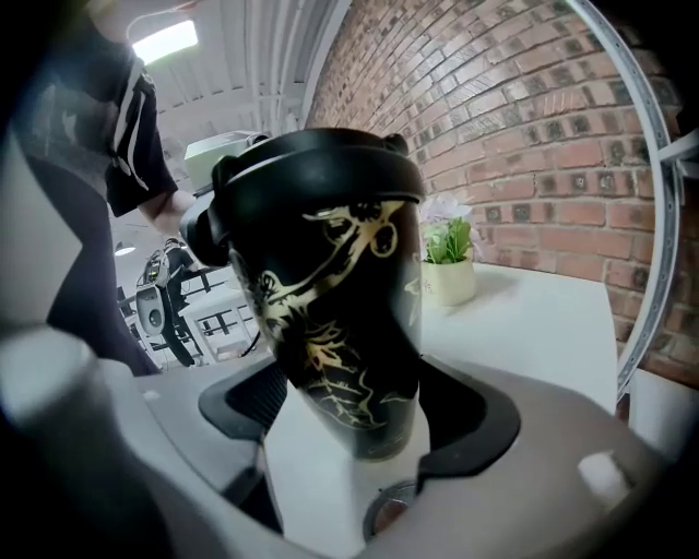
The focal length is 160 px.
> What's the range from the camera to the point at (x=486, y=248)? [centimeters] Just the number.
40.4
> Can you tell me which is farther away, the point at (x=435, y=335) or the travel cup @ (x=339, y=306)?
point at (x=435, y=335)
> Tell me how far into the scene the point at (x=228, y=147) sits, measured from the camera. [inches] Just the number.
77.5
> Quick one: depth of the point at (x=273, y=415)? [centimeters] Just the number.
7.6
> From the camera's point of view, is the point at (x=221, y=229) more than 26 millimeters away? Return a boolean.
true
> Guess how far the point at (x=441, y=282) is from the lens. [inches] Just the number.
10.7
